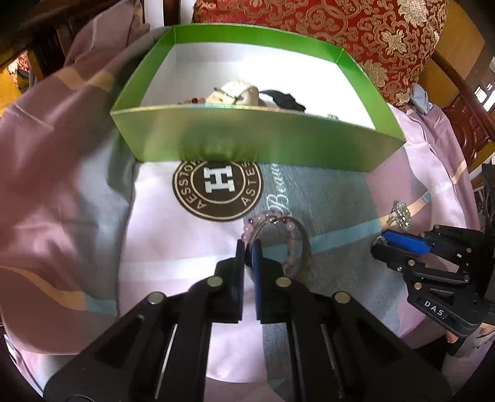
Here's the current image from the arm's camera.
Operator: Could you tell me the width of the brown round logo, in cm? Number only.
Robot: 8.0
Operator: How far is the brown round logo at column 220, row 191 to the green box at column 169, row 131, in cm? Number only.
Robot: 6.9
